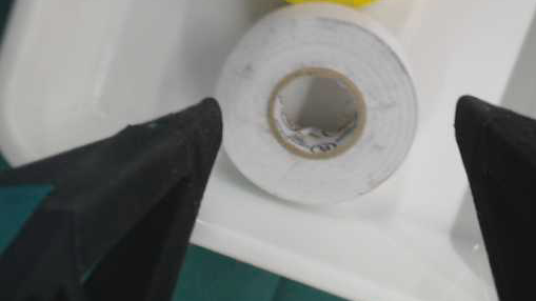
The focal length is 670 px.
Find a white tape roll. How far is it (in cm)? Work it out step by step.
Position in the image: (317, 95)
Edge pixels: (305, 4), (330, 202)
Span in pixels = √((330 − 305)² + (202 − 4)²) = 200 px
True span ≈ 7.4 cm
Depth = focal length × true span ÷ span in pixels = 670 × 7.4 ÷ 200 = 24.8 cm
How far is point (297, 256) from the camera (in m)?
0.241
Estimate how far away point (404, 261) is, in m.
0.259
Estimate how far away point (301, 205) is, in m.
0.272
